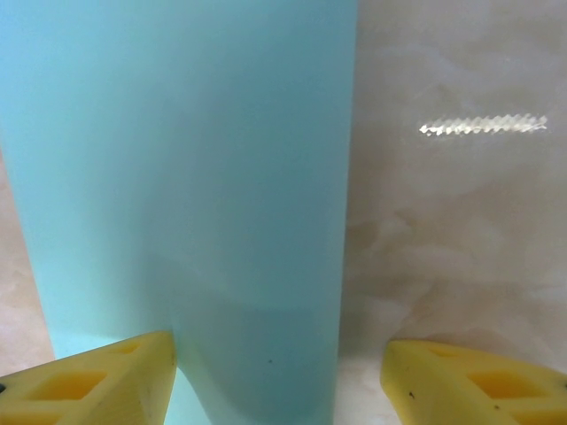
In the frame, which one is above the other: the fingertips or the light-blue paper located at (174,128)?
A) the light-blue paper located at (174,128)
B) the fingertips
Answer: A
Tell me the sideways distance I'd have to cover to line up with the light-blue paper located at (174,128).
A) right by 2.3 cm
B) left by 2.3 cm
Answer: B
